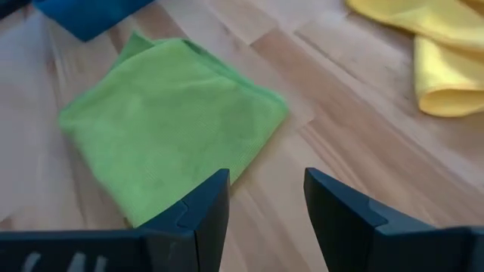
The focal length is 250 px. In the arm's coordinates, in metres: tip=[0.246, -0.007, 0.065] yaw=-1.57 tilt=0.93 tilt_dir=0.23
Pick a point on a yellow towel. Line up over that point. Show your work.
Yellow towel: pixel (446, 21)
Where the gripper would land: (292, 216)
Error right in the image ≈ 0.141 m
Error up in the image ≈ 0.144 m
Image right, in the arm's axes = (cos(yaw), sin(yaw)) = (cos(-1.57), sin(-1.57)) = (0.001, -1.000)
Image up, in the arm's axes = (-sin(yaw), cos(yaw)) = (1.000, 0.001)
Move = error right · image right + error up · image up = 0.141 · (0.001, -1.000) + 0.144 · (1.000, 0.001) = (0.144, -0.141) m
Goal = tip + move = (0.246, -0.007) + (0.144, -0.141) = (0.390, -0.148) m
Length of the move = √(0.144² + (-0.141)²) = 0.202 m
Lined up already (within 0.02 m)? 0.202 ≥ 0.02, so no
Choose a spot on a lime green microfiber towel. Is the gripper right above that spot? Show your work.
Lime green microfiber towel: pixel (174, 121)
Where the gripper would land: (292, 216)
Error right in the image ≈ -0.096 m
Error up in the image ≈ 0.086 m
Image right, in the arm's axes = (cos(yaw), sin(yaw)) = (cos(-1.57), sin(-1.57)) = (0.001, -1.000)
Image up, in the arm's axes = (-sin(yaw), cos(yaw)) = (1.000, 0.001)
Move = error right · image right + error up · image up = -0.096 · (0.001, -1.000) + 0.086 · (1.000, 0.001) = (0.086, 0.096) m
Goal = tip + move = (0.246, -0.007) + (0.086, 0.096) = (0.332, 0.089) m
Length of the move = √(0.086² + 0.096²) = 0.129 m
Lined up (within 0.02 m)? 0.129 ≥ 0.02, so no
